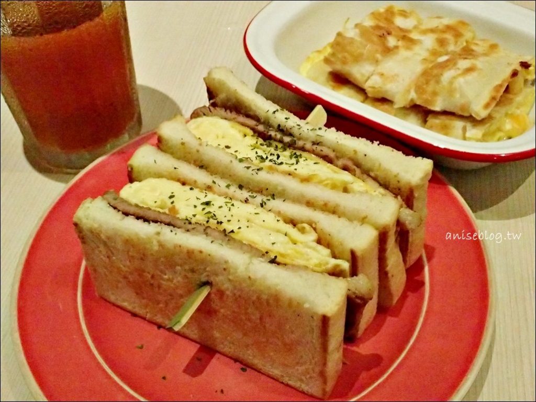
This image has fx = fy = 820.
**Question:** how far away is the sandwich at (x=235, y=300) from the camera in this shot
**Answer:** About 309 millimeters

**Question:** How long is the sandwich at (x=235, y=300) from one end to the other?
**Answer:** About 113 millimeters

